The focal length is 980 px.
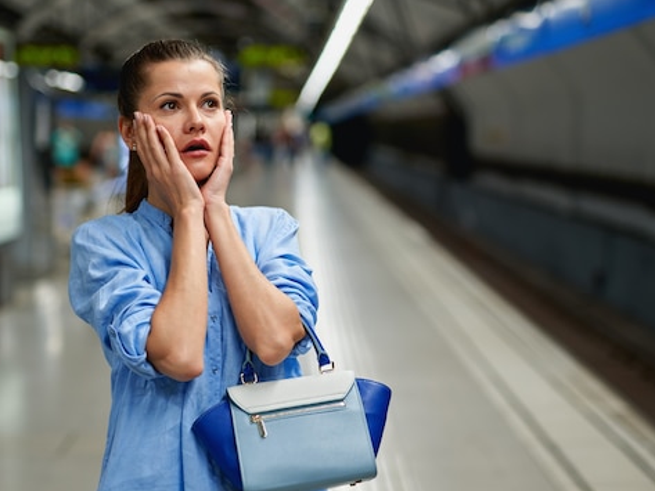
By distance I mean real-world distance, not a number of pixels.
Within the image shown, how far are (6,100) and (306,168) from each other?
3516 cm

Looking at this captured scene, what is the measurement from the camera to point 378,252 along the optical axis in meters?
13.3

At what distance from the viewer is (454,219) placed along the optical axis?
22.9 m

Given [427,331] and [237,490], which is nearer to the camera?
[237,490]

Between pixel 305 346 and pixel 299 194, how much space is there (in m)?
23.3

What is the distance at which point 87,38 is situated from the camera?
26.9 metres

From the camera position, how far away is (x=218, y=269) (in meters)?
1.78

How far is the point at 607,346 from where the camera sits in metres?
9.21

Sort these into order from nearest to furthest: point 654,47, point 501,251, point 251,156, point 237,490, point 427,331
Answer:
1. point 237,490
2. point 427,331
3. point 654,47
4. point 501,251
5. point 251,156

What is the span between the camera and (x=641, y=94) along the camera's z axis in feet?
36.5

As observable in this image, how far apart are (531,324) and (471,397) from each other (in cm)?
288

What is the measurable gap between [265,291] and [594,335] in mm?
8537

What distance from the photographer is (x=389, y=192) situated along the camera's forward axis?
3295 cm

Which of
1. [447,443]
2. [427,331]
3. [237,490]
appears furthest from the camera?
[427,331]

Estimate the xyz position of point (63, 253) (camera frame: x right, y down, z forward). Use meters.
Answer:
(-3.51, 0.11, 12.96)

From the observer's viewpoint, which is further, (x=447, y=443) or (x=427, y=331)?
(x=427, y=331)

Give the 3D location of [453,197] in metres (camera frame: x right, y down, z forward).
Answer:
(2.93, -1.13, 22.98)

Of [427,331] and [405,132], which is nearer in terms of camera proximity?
[427,331]

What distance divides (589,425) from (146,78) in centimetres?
433

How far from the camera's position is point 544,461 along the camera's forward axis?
4.83 metres

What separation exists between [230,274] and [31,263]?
363 inches

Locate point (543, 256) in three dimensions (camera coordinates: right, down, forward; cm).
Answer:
(315, 16, 1446)

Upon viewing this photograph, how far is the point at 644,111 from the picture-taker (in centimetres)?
1112
